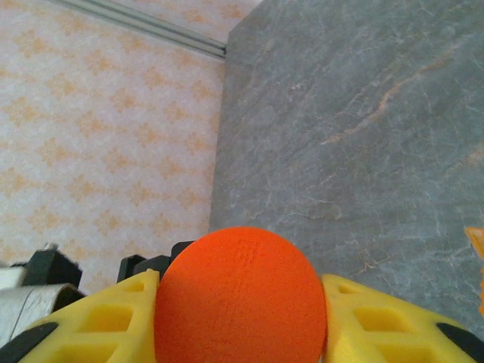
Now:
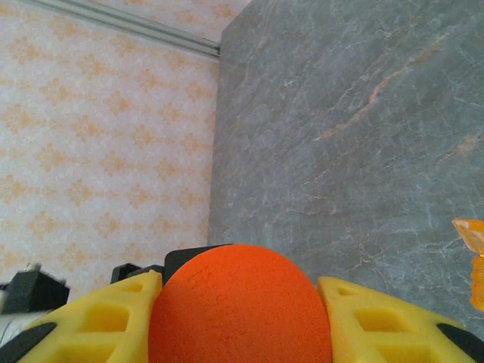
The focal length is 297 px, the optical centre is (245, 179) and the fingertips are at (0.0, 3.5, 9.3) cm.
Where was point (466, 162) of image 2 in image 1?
[477, 172]
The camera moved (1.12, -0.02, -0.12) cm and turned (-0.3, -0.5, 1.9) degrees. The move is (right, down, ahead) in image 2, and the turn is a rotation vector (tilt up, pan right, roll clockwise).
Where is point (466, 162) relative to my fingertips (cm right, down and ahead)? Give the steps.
In image 1: (477, 172)
Lens distortion: small
Corrected for the turn = (477, 172) rotated by (0.3, 0.5, -1.9) degrees = (481, 163)
Parallax in x = 481 - 466 = 15 px
Pixels from centre = 481 - 245 = 236 px
Depth = (focal length × move right - pixels from centre × move ahead) / parallax = (297 × 1.12 - 236 × (-0.12)) / 15 = (332.64 - (-28.32)) / 15 = 360.96 / 15 = 24.1 cm
Right of the camera ≈ 18.2 cm
Down from the camera ≈ -1.3 cm
From the fingertips = (right, down, depth) - fingertips = (18.2, -1.3, 24.1) - (0.0, 3.5, 9.3) = (18.2, -4.8, 14.8) cm
Between the fingers? no
